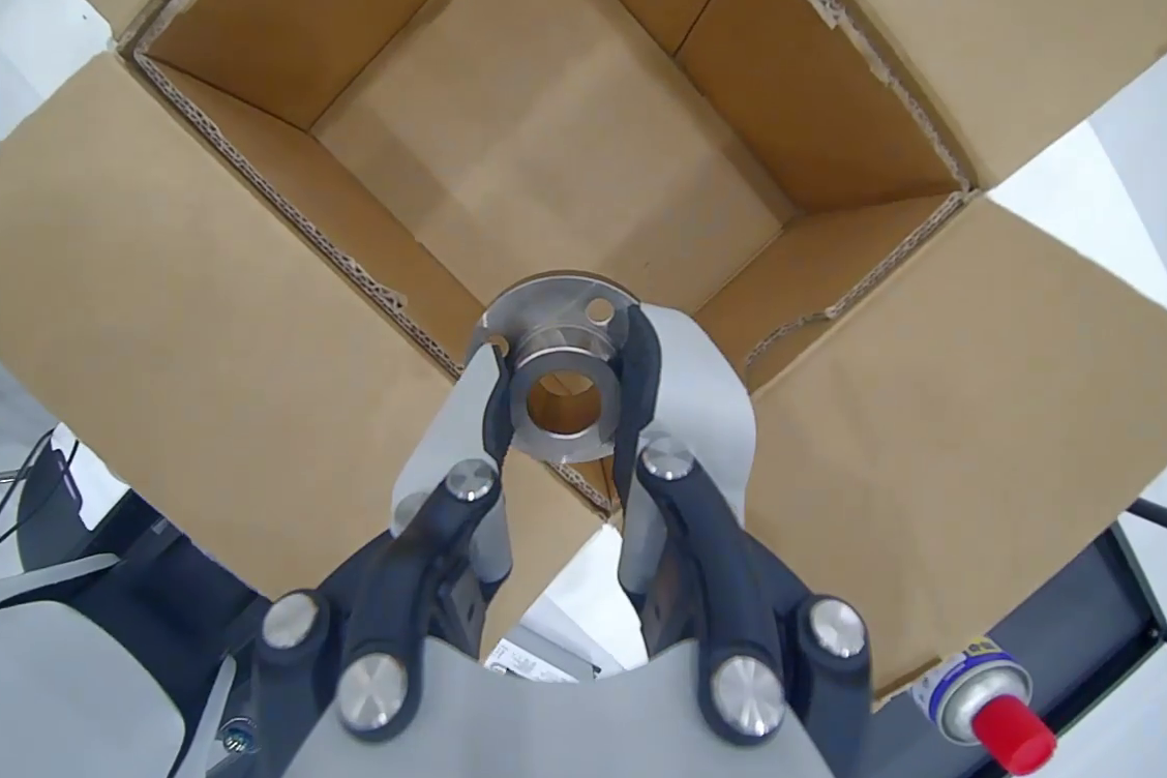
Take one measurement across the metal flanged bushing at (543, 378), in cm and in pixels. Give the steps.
True span ≈ 4.9 cm
Edge pixels: (532, 455), (560, 274)
Span in the image = √((560 - 532)² + (455 - 274)²) = 183 px
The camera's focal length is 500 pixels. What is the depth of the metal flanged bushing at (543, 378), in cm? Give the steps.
Depth = focal length · true span / span in the image = 500 · 4.9 / 183 = 13.4 cm
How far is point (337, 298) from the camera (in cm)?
21.2
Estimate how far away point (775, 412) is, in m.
0.228
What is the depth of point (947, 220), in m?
0.216
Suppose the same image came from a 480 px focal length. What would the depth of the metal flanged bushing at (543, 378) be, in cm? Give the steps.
Depth = focal length · true span / span in the image = 480 · 4.9 / 183 = 12.9 cm
